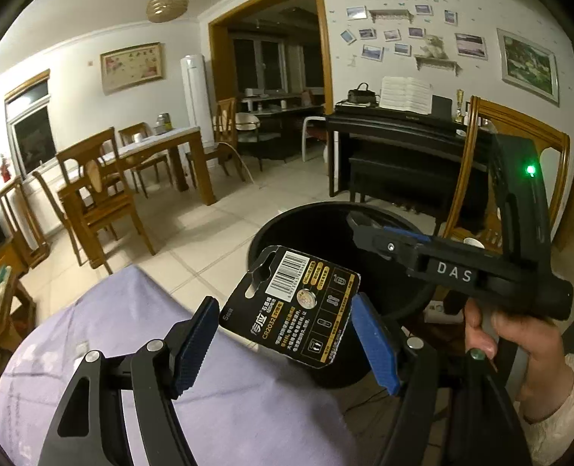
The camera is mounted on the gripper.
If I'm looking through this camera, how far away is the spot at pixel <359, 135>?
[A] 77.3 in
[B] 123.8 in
[A] 77.3 in
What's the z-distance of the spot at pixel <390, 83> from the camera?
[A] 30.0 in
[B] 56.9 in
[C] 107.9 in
[B] 56.9 in
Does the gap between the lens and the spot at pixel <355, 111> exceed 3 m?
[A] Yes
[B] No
[B] No
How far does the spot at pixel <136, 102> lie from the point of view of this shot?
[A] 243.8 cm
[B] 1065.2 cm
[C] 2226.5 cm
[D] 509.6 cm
[A] 243.8 cm
